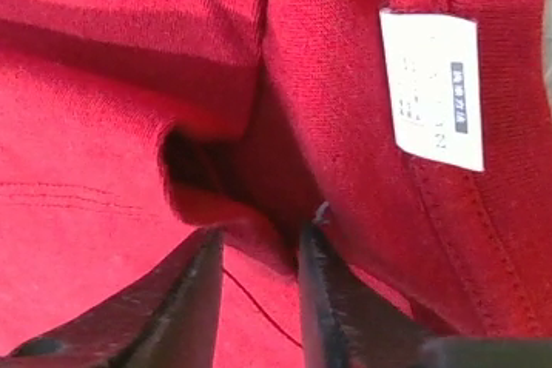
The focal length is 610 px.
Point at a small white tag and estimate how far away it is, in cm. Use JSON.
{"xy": [430, 48], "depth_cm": 10.5}
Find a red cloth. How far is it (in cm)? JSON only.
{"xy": [77, 19], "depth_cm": 14.0}
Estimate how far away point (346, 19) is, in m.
0.108
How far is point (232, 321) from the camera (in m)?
0.176
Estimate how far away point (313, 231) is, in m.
0.135
